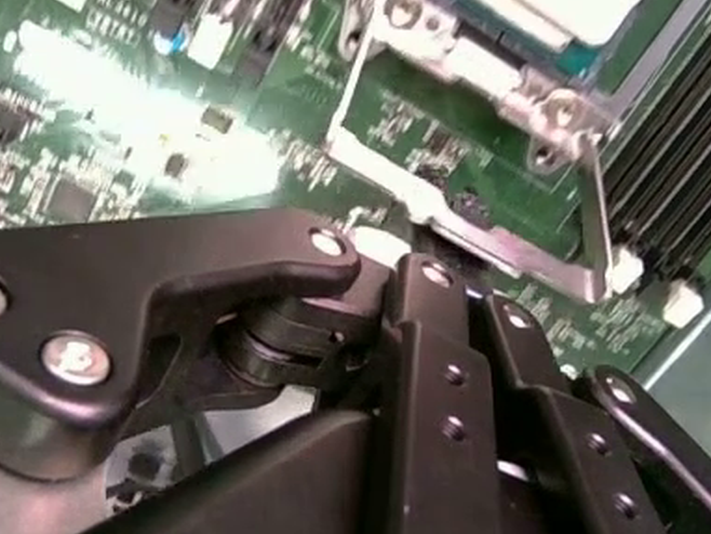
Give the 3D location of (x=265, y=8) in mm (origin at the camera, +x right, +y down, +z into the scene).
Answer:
(-21, -60, 172)

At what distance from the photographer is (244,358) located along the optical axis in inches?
4.26

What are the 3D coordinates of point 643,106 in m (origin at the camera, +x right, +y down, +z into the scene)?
(0.072, -0.040, 0.184)

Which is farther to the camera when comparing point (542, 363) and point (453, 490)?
point (542, 363)

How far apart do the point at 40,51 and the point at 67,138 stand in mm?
22

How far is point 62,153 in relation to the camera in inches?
7.52

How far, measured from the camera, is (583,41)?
0.17 metres

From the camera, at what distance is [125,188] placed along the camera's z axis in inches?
7.68

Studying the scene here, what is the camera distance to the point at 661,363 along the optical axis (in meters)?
0.21

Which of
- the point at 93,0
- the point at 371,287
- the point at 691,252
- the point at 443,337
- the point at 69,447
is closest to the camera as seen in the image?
the point at 69,447

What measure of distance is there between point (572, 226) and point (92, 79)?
12.9cm

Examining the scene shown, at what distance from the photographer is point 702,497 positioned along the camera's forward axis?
10.1cm

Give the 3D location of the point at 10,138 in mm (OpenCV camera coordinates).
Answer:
(-88, -33, 189)

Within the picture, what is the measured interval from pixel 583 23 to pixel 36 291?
0.456 feet

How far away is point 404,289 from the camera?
114mm

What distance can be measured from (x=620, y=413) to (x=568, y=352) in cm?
10.8

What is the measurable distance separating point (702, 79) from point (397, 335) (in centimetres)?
12.5

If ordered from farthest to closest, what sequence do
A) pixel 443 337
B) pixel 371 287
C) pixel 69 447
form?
pixel 371 287, pixel 443 337, pixel 69 447

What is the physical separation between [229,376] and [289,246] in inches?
0.82

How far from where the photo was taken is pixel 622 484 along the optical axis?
87 mm

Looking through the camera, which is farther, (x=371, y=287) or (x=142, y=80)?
(x=142, y=80)

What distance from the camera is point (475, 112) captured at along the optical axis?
0.610ft

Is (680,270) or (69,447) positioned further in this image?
(680,270)
